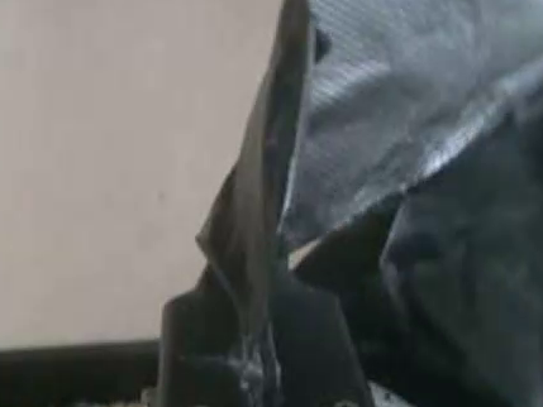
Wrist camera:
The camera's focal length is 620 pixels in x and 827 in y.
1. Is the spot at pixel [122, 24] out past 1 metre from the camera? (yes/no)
no
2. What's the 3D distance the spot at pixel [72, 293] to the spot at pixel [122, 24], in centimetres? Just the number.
17.6
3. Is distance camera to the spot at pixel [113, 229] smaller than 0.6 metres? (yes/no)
yes
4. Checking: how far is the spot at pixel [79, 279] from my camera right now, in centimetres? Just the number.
48.4
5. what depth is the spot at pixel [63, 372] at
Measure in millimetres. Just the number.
508
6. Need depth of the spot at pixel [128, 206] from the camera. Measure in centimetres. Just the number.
47.0
